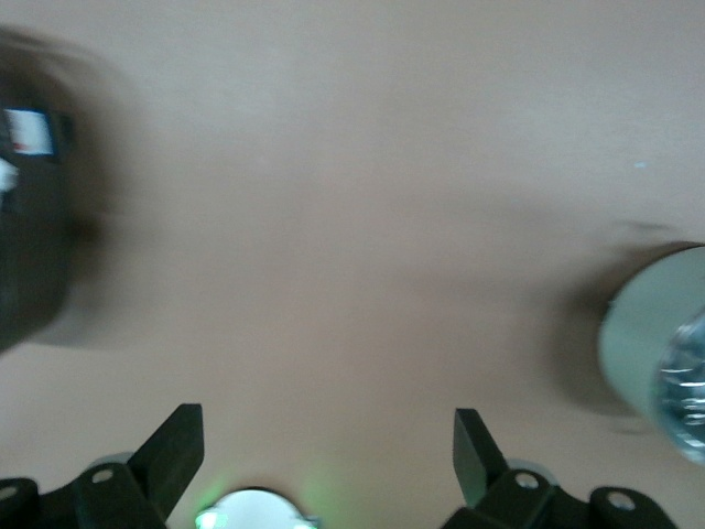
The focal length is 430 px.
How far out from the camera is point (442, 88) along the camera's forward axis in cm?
51.4

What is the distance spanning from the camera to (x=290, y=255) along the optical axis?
22.78 inches

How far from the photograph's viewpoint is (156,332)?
0.619 m

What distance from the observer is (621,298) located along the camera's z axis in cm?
55.6

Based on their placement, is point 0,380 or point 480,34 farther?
point 0,380

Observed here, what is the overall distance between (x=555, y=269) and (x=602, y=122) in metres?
0.191

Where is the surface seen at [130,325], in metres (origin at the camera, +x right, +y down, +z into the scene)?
(-0.328, 0.082, 0.617)

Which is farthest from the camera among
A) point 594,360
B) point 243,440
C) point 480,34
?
point 243,440

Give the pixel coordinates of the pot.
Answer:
[643,346]

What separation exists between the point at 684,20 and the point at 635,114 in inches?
4.15

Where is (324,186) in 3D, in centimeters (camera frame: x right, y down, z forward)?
(-4.1, -10.6, 55.1)

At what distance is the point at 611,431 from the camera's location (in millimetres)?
642

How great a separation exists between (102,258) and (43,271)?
86mm

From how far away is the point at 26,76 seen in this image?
1.599 ft

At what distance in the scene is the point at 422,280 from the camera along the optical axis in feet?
1.915

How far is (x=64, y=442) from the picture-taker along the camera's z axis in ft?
2.229

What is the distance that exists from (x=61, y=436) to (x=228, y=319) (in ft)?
1.172
